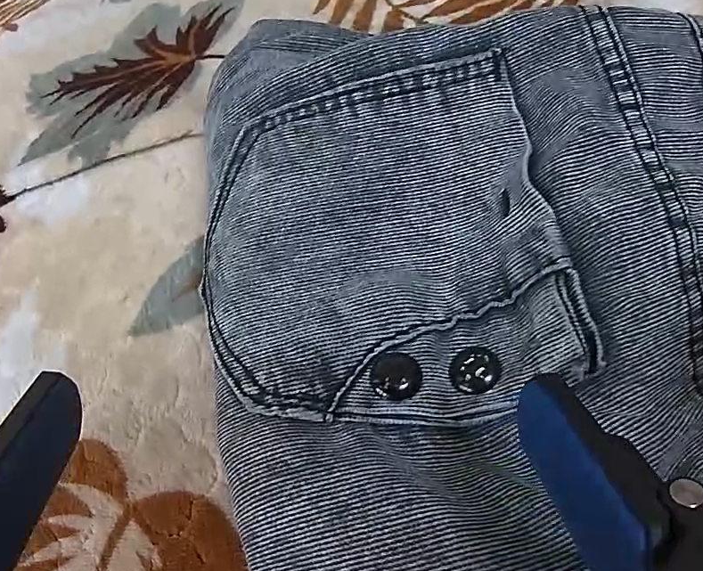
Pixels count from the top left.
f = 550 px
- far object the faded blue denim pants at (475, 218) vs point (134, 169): point (134, 169)
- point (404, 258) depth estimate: 164 millimetres
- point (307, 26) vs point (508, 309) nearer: point (508, 309)
